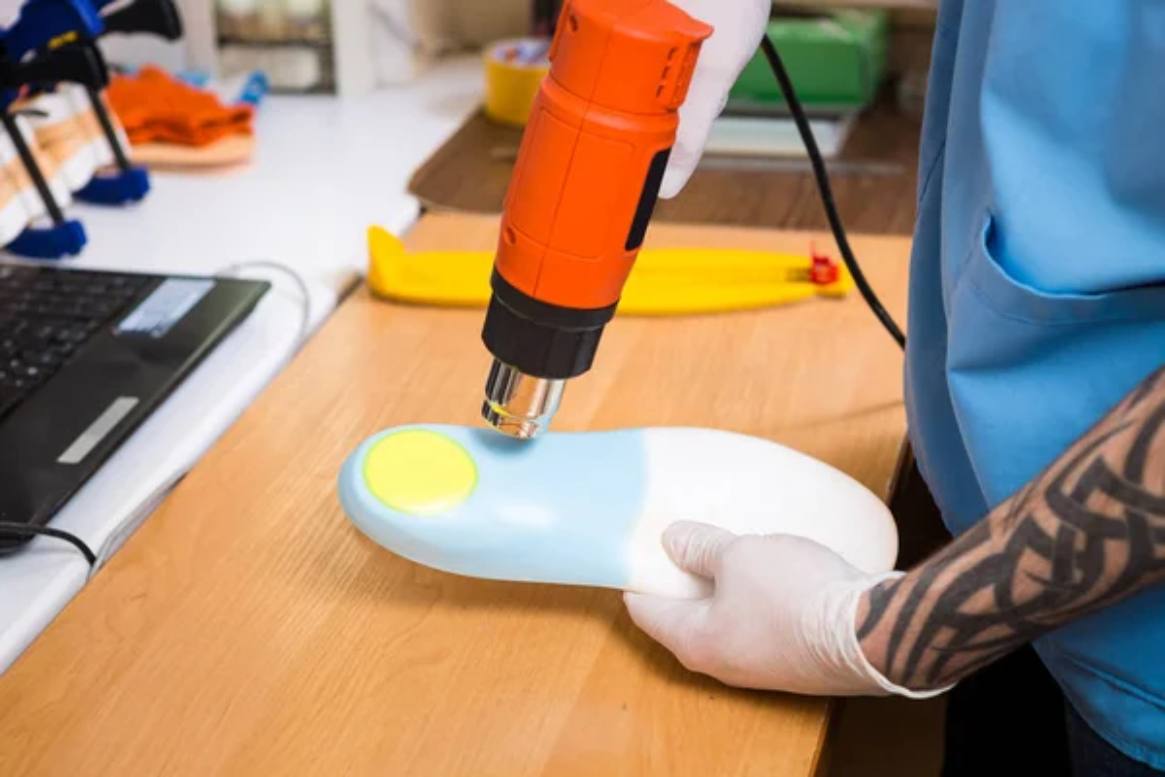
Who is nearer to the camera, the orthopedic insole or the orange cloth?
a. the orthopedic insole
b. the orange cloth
a

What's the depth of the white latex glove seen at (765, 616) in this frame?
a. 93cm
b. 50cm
a

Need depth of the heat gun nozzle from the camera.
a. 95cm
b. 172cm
a

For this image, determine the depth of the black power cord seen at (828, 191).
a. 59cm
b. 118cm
b

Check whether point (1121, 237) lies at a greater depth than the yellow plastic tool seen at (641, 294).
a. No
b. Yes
a

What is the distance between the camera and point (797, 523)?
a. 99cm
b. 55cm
a

